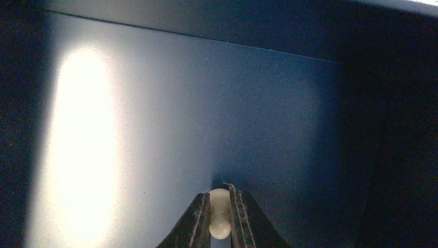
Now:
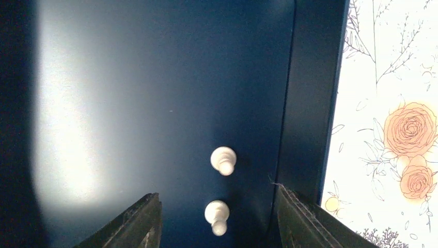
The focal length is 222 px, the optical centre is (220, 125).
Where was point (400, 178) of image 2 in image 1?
out of view
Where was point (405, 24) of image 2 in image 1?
out of view
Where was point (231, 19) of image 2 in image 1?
[302, 130]
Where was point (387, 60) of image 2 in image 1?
out of view
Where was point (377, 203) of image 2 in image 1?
out of view
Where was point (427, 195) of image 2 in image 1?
out of view
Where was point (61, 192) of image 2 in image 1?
out of view
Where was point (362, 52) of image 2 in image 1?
out of view
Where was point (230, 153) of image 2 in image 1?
out of view
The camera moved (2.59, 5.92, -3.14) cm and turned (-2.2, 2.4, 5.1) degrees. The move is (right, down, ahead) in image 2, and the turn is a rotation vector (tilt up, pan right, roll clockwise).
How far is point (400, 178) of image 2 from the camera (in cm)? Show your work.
Match in image 1: out of view, so can't triangulate
Depth ≈ 16.2 cm
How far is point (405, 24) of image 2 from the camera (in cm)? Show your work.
Match in image 1: out of view, so can't triangulate
Depth ≈ 14.6 cm
